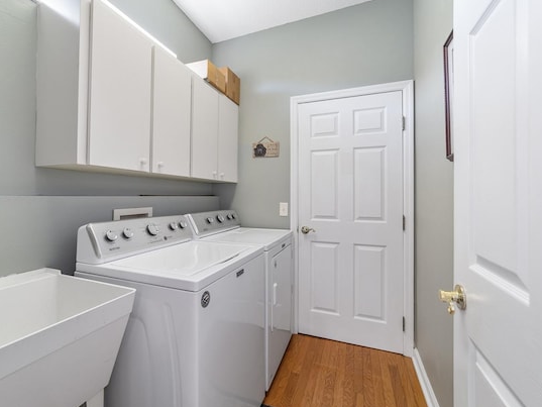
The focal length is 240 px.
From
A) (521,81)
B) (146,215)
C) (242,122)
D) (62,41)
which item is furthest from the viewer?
(242,122)

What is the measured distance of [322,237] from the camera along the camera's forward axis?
7.22ft

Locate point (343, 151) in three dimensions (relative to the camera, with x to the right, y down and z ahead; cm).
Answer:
(62, -45, 213)

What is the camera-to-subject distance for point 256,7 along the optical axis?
2.10 meters

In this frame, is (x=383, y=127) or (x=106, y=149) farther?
(x=383, y=127)

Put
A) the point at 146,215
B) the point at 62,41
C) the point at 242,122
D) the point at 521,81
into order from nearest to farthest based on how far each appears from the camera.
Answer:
1. the point at 521,81
2. the point at 62,41
3. the point at 146,215
4. the point at 242,122

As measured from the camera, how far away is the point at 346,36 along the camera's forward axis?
2159 mm

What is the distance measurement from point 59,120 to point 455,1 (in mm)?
1601

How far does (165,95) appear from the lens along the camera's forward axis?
1.50 meters

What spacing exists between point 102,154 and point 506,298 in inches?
58.8

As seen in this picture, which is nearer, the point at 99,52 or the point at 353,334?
the point at 99,52

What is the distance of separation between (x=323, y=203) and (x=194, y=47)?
6.32 feet

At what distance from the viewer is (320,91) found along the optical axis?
2.22m

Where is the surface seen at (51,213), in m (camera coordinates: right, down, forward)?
(-1.11, 0.05, 1.16)

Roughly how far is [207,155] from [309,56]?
4.41ft

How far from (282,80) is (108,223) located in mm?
1966

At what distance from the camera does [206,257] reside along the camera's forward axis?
4.10 feet

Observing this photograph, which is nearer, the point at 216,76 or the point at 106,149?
the point at 106,149

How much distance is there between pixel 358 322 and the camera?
6.96 feet

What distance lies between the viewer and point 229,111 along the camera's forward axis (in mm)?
2290

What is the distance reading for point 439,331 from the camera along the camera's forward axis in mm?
1404

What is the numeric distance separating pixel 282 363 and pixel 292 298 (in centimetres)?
49

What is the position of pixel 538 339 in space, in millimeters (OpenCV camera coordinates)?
(453, 231, 446)
